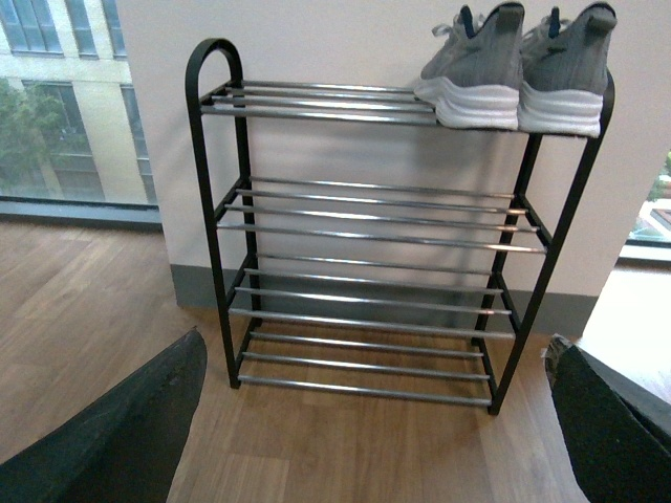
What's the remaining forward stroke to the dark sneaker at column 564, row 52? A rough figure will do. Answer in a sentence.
To be level with the dark sneaker at column 564, row 52, the gripper must still advance 37 cm.
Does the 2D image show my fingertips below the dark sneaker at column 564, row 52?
Yes.
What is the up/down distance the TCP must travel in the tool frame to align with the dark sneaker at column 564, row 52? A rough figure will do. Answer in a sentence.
In gripper coordinates, the vertical delta from the gripper's pointing axis to the dark sneaker at column 564, row 52 is 4 cm up.
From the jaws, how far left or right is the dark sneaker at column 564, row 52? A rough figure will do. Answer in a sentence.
For the fingers to line up with the dark sneaker at column 564, row 52, the hand should shift 22 cm right.
